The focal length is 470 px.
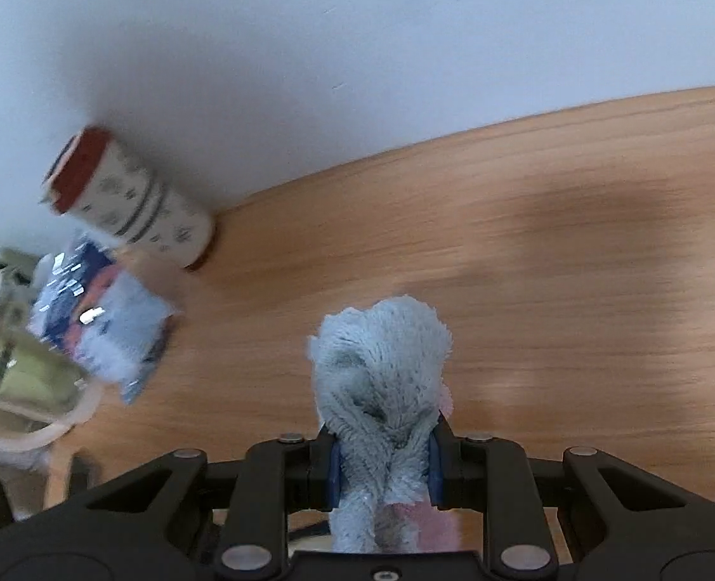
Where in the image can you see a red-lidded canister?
[132,203]

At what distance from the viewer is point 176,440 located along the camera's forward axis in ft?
1.36

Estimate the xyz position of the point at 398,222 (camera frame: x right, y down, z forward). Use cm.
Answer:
(3.1, -5.2, 35.7)

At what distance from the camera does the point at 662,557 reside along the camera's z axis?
4.7cm

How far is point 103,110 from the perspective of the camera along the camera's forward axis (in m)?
0.37

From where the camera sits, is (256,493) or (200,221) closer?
(256,493)

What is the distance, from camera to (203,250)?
48.7 cm

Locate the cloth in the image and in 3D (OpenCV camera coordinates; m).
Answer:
(380, 375), at (0.006, 0.022, 0.119)

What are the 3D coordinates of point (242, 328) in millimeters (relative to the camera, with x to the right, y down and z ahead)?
(-104, 34, 415)

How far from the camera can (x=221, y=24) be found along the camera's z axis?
0.28 meters

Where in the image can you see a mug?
[12, 375]

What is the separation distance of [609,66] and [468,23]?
0.10 m

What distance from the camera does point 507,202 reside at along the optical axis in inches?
12.09

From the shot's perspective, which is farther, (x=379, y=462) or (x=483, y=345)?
(x=483, y=345)

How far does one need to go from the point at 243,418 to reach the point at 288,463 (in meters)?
0.30

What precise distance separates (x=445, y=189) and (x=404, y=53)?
0.347 ft

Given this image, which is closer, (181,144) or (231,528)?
(231,528)

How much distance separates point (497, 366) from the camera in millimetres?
269

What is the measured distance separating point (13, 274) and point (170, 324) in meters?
0.23

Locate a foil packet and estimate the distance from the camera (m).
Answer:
[101, 318], 0.444 m

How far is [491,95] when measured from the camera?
12.34 inches
